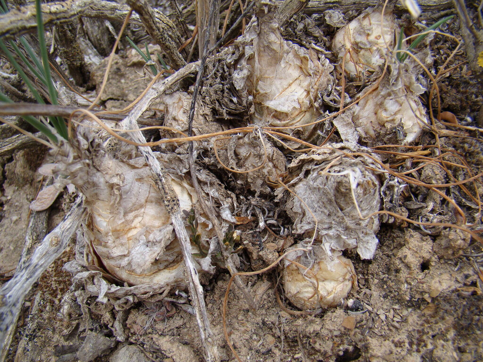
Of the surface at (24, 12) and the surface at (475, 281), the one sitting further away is the surface at (475, 281).
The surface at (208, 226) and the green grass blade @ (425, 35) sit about 191 mm from each other.
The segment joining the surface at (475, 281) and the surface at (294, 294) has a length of 112 mm.
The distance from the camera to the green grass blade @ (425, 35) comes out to 205 mm.
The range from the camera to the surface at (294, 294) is 217 mm.
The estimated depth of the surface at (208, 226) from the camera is 226 mm.
